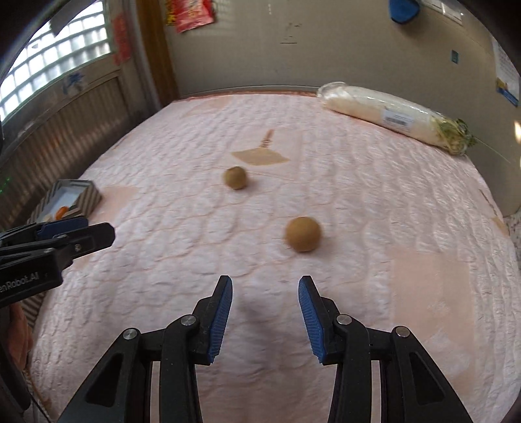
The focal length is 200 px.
Question: How broad is the tan round fruit near 302,231 in centimeters? Just the number.
Answer: 2.7

Question: farther from camera: the tan round fruit near 302,231 or the plastic-wrapped white radish?
Answer: plastic-wrapped white radish

Question: how far is the plastic-wrapped white radish near 415,121 from the tan round fruit near 302,231 in real life
Answer in centimeters. Just the number.
Answer: 31.8

